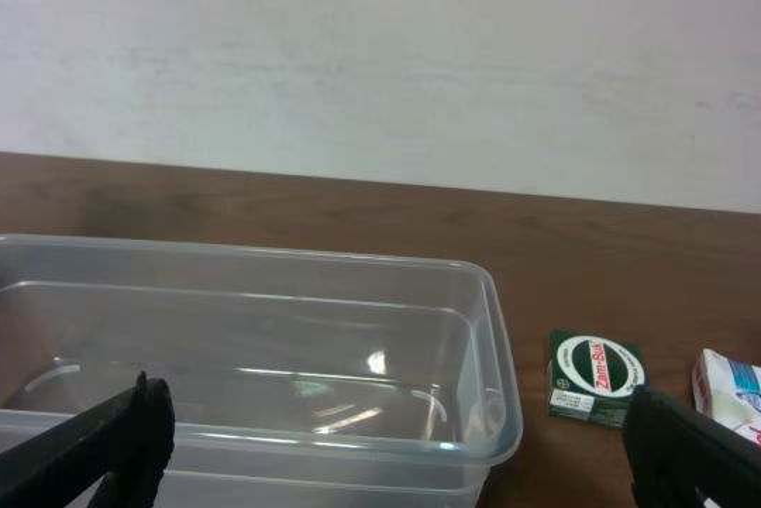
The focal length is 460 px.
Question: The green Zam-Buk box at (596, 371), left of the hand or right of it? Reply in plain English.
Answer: Right!

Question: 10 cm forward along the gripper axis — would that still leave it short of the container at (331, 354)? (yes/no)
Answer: yes

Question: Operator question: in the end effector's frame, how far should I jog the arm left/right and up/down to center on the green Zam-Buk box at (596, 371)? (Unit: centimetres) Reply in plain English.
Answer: Move the gripper 13.0 cm to the right and 12.4 cm down.

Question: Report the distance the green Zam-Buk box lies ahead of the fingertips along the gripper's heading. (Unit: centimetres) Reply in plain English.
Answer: Something like 16.8 cm.

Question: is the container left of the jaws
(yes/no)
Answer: yes

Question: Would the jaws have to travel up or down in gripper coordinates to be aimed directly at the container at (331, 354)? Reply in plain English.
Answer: To aim directly at the container at (331, 354), the end effector must shift, in its own frame, down.

